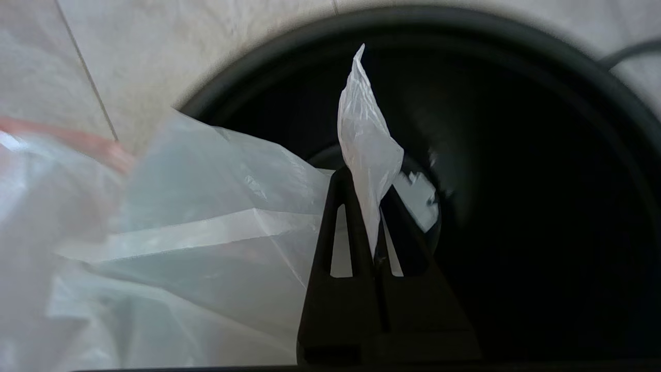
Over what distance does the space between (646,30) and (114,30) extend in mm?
604

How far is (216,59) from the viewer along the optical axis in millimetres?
374

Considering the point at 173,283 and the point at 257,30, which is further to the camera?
the point at 257,30

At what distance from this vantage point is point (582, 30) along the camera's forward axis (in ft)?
1.251

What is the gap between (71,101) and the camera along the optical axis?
14.82 inches

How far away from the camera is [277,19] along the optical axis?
372 millimetres

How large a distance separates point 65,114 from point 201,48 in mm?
174

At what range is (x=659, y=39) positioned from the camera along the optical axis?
0.379 metres

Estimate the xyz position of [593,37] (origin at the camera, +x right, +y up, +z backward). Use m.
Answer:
(0.305, 0.178, -0.382)

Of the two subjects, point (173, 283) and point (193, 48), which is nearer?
point (173, 283)

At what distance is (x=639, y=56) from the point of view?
1.261ft

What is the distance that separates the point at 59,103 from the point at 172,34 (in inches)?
5.94

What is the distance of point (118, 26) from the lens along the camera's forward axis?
369 mm

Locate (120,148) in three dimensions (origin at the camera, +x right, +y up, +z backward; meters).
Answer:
(-0.240, 0.050, -0.383)

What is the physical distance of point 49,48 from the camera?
0.370 meters

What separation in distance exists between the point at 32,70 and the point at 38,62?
0.036 feet
